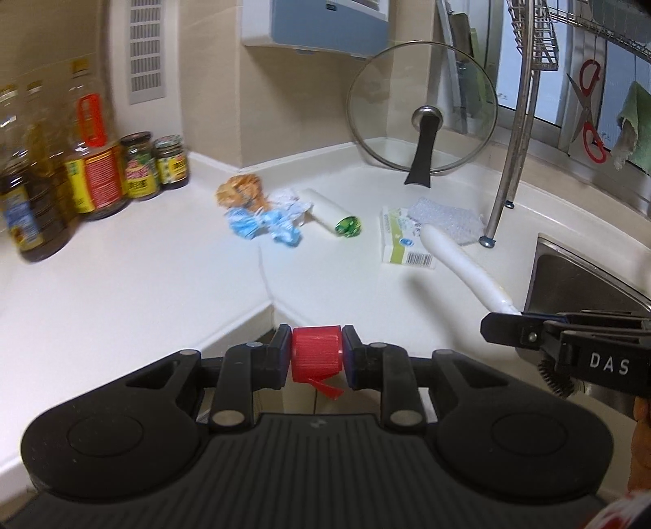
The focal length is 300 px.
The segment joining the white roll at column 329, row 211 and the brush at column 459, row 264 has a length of 256 millimetres.
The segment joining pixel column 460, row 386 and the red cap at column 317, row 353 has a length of 72 millimetres.
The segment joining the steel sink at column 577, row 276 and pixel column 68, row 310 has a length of 848 millimetres.
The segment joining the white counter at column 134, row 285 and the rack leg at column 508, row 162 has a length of 520 millimetres.
